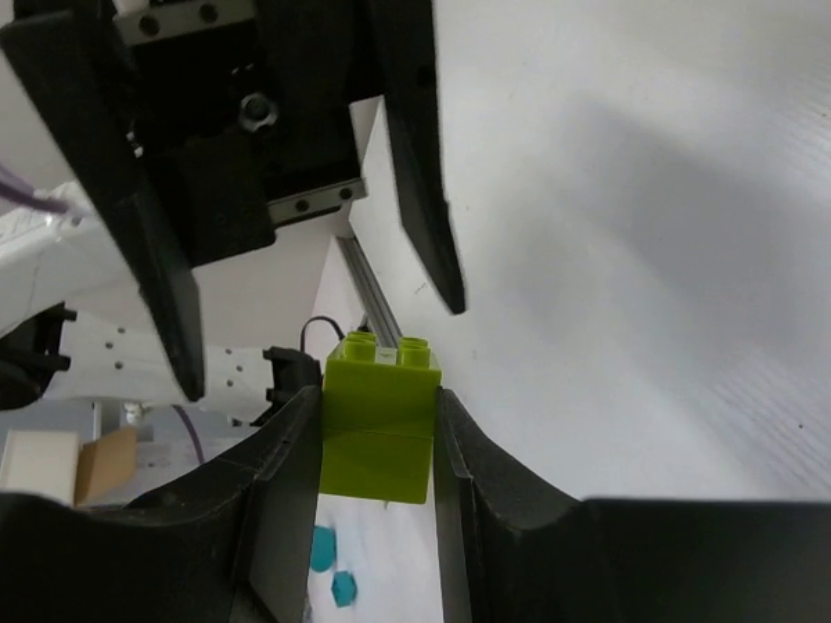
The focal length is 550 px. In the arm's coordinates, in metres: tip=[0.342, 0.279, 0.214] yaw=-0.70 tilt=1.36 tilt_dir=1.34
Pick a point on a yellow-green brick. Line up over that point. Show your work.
Yellow-green brick: at (380, 391)
Going straight down, the gripper lands at: (801, 411)
Error right in the picture ≈ 0.001 m
Error up in the picture ≈ 0.002 m
Picture right, in the arm's axes = (cos(yaw), sin(yaw)) = (cos(-0.70), sin(-0.70)) = (0.765, -0.644)
Picture up, in the arm's axes = (-sin(yaw), cos(yaw)) = (0.644, 0.765)
Move = error right · picture right + error up · picture up = 0.001 · (0.765, -0.644) + 0.002 · (0.644, 0.765) = (0.002, 0.001) m
New position = tip + move = (0.342, 0.279) + (0.002, 0.001) = (0.344, 0.280) m
Length of the move = √(0.002² + 0.001²) = 0.002 m
Lined up to begin with (within 0.02 m)? 0.002 < 0.02, so yes
